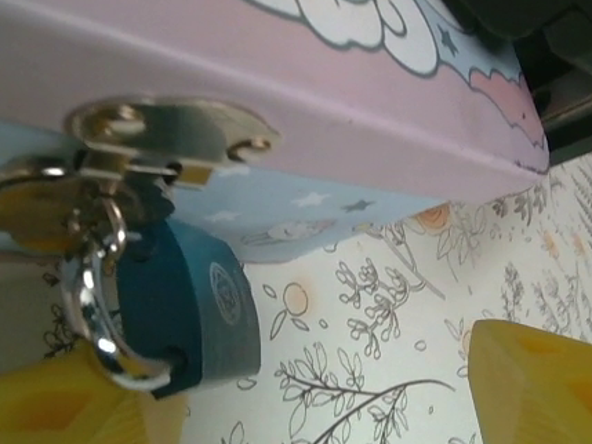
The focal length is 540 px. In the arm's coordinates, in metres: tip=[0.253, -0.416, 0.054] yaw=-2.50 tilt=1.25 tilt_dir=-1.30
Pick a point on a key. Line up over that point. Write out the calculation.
Key: at (28, 210)
Where the gripper would land: (199, 380)
Error right in the picture ≈ -0.054 m
Error up in the picture ≈ 0.004 m
Picture right, in the arm's axes = (cos(yaw), sin(yaw)) = (cos(-2.50), sin(-2.50)) = (-0.801, -0.598)
Picture up, in the arm's axes = (-sin(yaw), cos(yaw)) = (0.598, -0.801)
Move = error right × picture right + error up × picture up = -0.054 × (-0.801, -0.598) + 0.004 × (0.598, -0.801) = (0.046, 0.029) m
Target = tip + move = (0.253, -0.416) + (0.046, 0.029) = (0.299, -0.387) m
Length of the move = √(0.046² + 0.029²) = 0.054 m
Lined up before the move (within 0.02 m)? 0.054 ≥ 0.02, so no
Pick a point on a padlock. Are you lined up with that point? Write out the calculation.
Padlock: at (198, 305)
Where the gripper would land: (199, 380)
Error right in the picture ≈ -0.029 m
Error up in the picture ≈ -0.001 m
Picture right, in the arm's axes = (cos(yaw), sin(yaw)) = (cos(-2.50), sin(-2.50)) = (-0.801, -0.598)
Picture up, in the arm's axes = (-sin(yaw), cos(yaw)) = (0.598, -0.801)
Move = error right × picture right + error up × picture up = -0.029 × (-0.801, -0.598) + (-0.001) × (0.598, -0.801) = (0.023, 0.018) m
Target = tip + move = (0.253, -0.416) + (0.023, 0.018) = (0.276, -0.398) m
Length of the move = √(0.023² + 0.018²) = 0.029 m
Lined up (within 0.02 m)? 0.029 ≥ 0.02, so no
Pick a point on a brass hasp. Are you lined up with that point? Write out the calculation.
Brass hasp: at (170, 128)
Where the gripper would land: (199, 380)
Error right in the picture ≈ -0.051 m
Error up in the picture ≈ 0.005 m
Picture right, in the arm's axes = (cos(yaw), sin(yaw)) = (cos(-2.50), sin(-2.50)) = (-0.801, -0.598)
Picture up, in the arm's axes = (-sin(yaw), cos(yaw)) = (0.598, -0.801)
Move = error right × picture right + error up × picture up = -0.051 × (-0.801, -0.598) + 0.005 × (0.598, -0.801) = (0.044, 0.026) m
Target = tip + move = (0.253, -0.416) + (0.044, 0.026) = (0.297, -0.390) m
Length of the move = √(0.044² + 0.026²) = 0.051 m
Lined up (within 0.02 m)? 0.051 ≥ 0.02, so no
